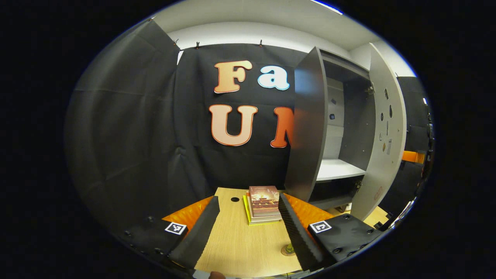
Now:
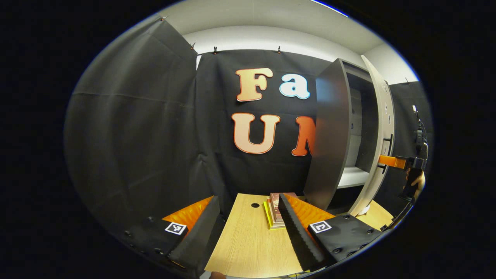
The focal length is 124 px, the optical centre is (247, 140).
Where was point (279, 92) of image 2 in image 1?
[257, 83]
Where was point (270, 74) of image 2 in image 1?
[249, 66]
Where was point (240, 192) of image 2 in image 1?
[220, 185]
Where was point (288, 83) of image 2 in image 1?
[267, 74]
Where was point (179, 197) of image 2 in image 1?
[158, 191]
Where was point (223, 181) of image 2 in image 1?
[202, 175]
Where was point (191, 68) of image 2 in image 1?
[172, 62]
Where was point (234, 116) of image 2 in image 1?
[211, 108]
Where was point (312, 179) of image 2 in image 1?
[291, 172]
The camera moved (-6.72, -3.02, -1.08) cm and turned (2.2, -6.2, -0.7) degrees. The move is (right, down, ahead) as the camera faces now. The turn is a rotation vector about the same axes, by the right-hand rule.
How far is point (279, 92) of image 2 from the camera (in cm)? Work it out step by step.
Match in image 1: (257, 83)
Lens distortion: too large to triangulate
Depth by eye ≈ 83.2 cm
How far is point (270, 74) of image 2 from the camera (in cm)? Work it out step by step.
Match in image 1: (249, 66)
Lens distortion: too large to triangulate
Depth by eye ≈ 81.7 cm
